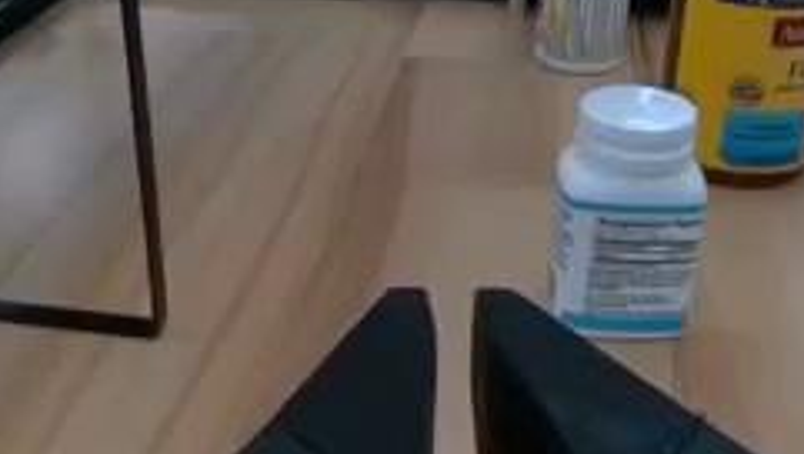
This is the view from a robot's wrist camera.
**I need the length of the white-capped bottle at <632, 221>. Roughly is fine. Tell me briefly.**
Around 90 mm long.

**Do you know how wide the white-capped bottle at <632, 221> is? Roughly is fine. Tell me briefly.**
roughly 49 mm

